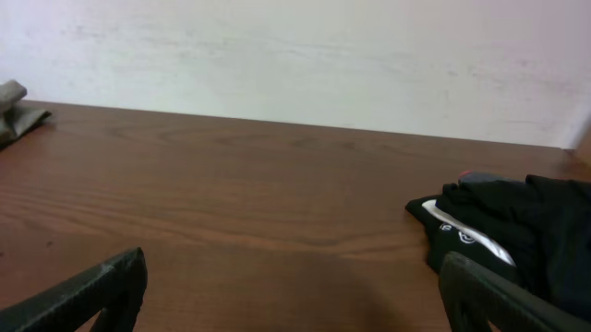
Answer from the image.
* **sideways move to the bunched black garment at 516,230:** 21.3 cm to the right
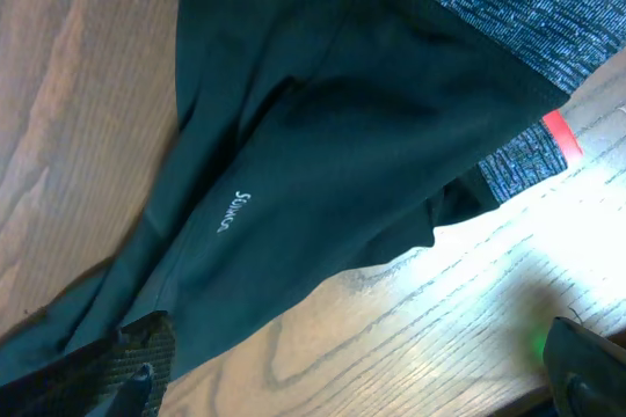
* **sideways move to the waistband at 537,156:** 8.2 cm to the right
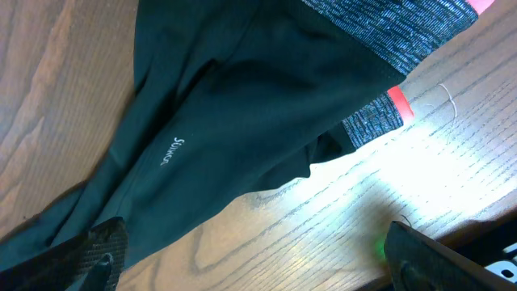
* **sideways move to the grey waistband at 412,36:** 7.3 cm to the right
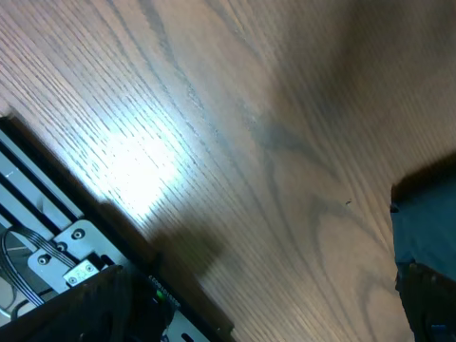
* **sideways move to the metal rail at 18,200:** 21.4 cm to the left
